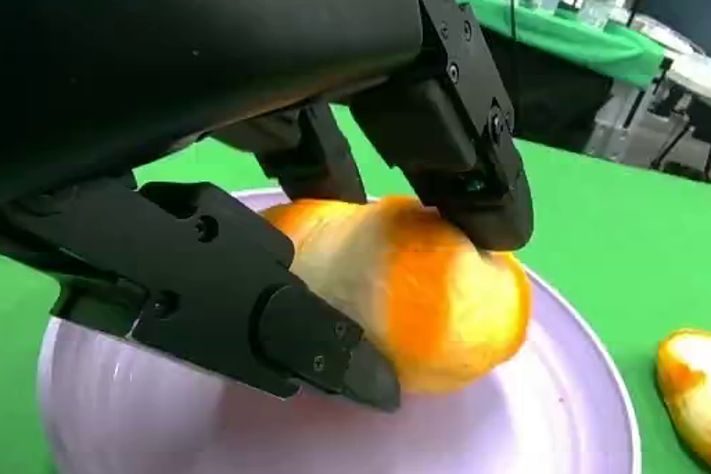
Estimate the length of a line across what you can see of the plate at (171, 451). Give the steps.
True size: about 18.2 cm
Edge pixels: (40, 406), (631, 406)
Size in the image = 631 - 40 = 591 px
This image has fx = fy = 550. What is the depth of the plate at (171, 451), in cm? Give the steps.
Depth = focal length * true size / size in the image = 550 * 18.2 / 591 = 16.9 cm
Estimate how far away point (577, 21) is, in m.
0.878
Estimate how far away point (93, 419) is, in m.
0.147
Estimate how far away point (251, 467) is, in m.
0.158
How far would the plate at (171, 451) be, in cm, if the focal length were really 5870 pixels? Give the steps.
Depth = focal length * true size / size in the image = 5870 * 18.2 / 591 = 180.8 cm
